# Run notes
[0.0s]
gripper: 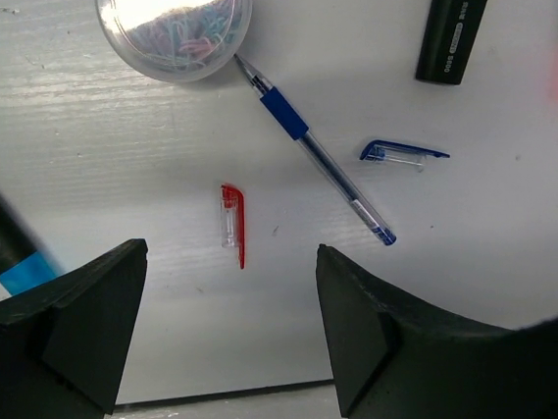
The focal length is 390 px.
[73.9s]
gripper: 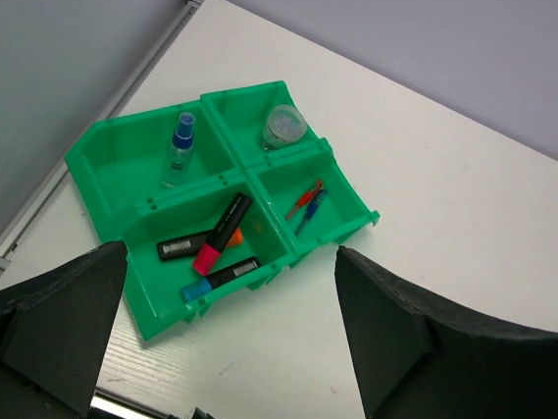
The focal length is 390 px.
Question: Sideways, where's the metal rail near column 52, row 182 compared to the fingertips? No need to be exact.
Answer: 0.24 m to the left

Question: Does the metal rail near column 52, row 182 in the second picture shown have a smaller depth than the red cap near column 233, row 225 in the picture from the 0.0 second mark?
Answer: no

